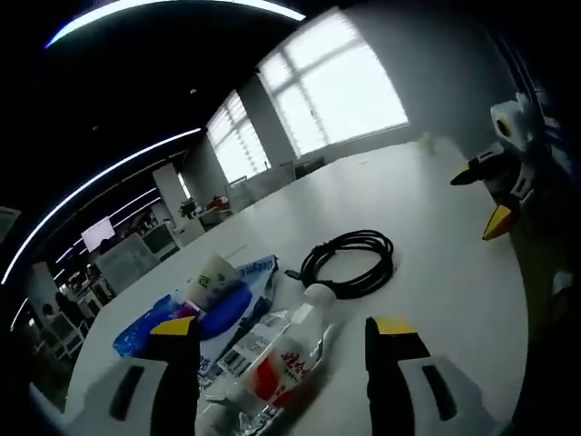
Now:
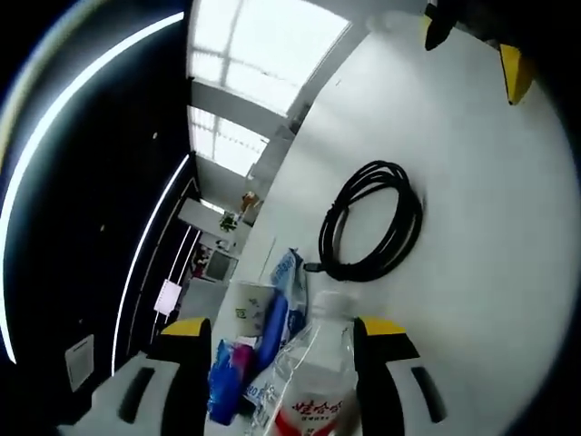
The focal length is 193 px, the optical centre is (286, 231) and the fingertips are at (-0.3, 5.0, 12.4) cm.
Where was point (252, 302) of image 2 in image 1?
[220, 278]
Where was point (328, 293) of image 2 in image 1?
[322, 286]
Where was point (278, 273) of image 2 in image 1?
[248, 269]
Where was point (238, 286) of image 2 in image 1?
[216, 257]
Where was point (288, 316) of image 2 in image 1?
[256, 301]
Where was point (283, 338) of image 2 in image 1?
[245, 316]
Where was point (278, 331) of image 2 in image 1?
[238, 309]
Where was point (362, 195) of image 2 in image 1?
[351, 248]
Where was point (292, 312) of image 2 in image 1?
[261, 299]
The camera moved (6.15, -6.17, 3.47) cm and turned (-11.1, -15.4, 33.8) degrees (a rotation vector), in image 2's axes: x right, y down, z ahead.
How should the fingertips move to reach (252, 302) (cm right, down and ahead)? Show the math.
Match in image 1: (220, 278)
Lens distortion: small
Corrected for the turn = (220, 278) rotated by (11.1, 15.4, -33.8) degrees = (297, 253)
Parallax in y = 253 - 302 = -49 px
Pixels from centre = 253 - 231 = 22 px
Depth = (focal length * move down - pixels from centre * move ahead) / parallax = (193 * (-6.17) - 22 * 3.47) / (-49) = (-1190.81 - 76.34) / (-49) = -1267.15 / (-49) = 25.9 cm
Right of the camera: about -4.8 cm
Down from the camera: about 10.2 cm
Offset = (right, down, depth) - fingertips = (-4.8, 10.2, 25.9) - (-0.3, 5.0, 12.4) = (-4.5, 5.2, 13.5) cm
Between the fingers? no
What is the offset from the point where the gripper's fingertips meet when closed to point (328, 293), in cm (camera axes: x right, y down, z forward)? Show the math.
Match in image 1: (322, 286)
Lens distortion: small
Corrected for the turn = (322, 286) rotated by (11.1, 15.4, -33.8) degrees = (392, 206)
Parallax in y = 206 - 293 = -87 px
Pixels from centre = 206 - 231 = -25 px
Depth = (focal length * move down - pixels from centre * move ahead) / parallax = (193 * (-6.17) - (-25) * 3.47) / (-87) = (-1190.81 - (-86.75)) / (-87) = -1104.06 / (-87) = 12.7 cm
Right of the camera: about 2.9 cm
Down from the camera: about 4.3 cm
Offset = (right, down, depth) - fingertips = (2.9, 4.3, 12.7) - (-0.3, 5.0, 12.4) = (3.2, -0.7, 0.3) cm
Between the fingers? maybe
